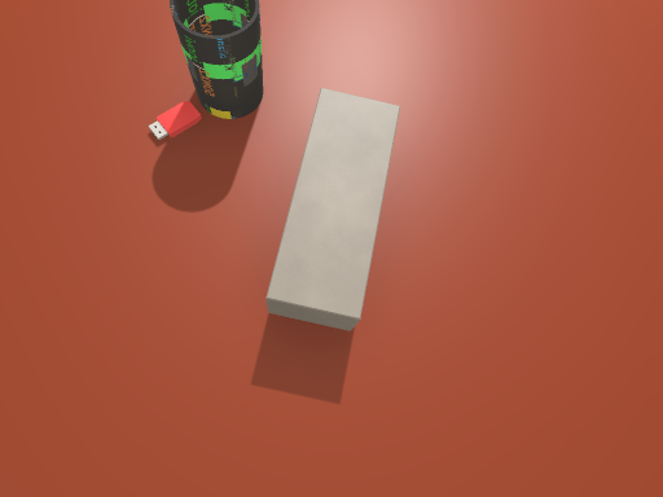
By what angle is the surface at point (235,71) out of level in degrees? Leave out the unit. 89
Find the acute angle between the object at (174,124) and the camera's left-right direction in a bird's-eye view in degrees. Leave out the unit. 40
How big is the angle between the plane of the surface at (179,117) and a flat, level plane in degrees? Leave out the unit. 0
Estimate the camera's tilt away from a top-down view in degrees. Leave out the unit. 19
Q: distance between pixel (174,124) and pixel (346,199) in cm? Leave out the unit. 16
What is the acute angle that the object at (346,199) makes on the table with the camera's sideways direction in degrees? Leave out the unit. 78
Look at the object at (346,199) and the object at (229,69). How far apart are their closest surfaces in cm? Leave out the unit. 5
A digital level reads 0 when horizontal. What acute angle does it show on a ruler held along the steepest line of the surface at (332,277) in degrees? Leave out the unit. 0
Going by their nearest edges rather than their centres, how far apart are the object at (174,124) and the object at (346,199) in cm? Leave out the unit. 9
